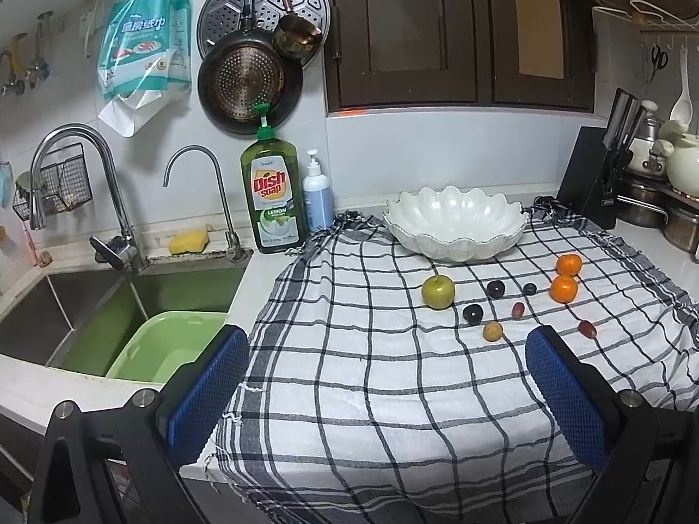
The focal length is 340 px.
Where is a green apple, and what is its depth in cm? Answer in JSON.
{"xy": [437, 290], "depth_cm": 45.4}
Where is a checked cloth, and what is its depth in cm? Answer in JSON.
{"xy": [374, 413], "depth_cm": 30.8}
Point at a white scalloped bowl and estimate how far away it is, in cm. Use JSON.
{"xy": [452, 224], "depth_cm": 71.9}
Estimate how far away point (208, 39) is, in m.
0.550
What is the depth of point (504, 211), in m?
0.678
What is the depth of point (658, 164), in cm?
61.0
